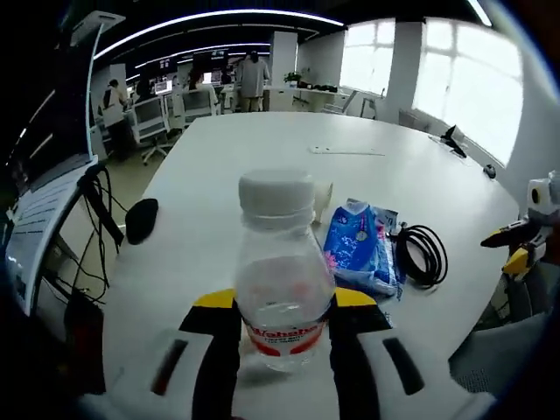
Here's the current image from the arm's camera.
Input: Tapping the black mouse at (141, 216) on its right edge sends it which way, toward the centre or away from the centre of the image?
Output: away from the centre
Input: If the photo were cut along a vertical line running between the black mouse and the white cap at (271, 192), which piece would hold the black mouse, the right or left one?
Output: left
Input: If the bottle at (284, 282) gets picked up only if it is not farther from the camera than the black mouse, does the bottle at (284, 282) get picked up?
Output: yes
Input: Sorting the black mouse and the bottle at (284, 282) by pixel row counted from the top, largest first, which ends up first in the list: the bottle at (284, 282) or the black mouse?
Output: the bottle
